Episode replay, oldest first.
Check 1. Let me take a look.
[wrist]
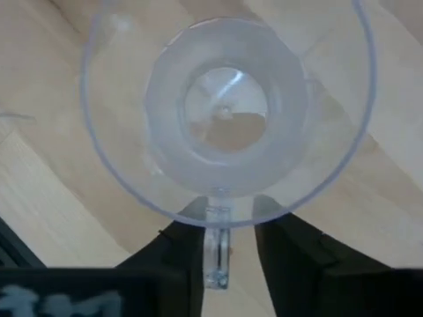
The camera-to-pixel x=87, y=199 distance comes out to 16.4 cm.
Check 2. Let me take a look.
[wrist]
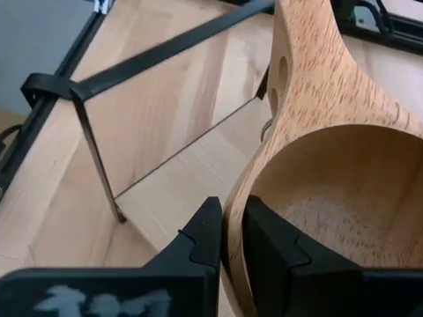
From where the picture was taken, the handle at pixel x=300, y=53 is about 11.4 cm away.
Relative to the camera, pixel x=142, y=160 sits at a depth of 31.2 cm.
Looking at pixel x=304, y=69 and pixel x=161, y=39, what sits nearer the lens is pixel x=304, y=69.
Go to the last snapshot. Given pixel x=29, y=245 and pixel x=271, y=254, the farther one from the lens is pixel x=29, y=245.
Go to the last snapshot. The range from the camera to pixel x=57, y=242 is 25.4 cm.
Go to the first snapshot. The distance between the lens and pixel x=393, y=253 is 15.8 cm.
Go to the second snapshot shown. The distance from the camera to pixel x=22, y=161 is 28.3 cm.
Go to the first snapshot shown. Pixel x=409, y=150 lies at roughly 15.3 cm from the camera.
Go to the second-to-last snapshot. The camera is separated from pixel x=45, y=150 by 16.2 cm.
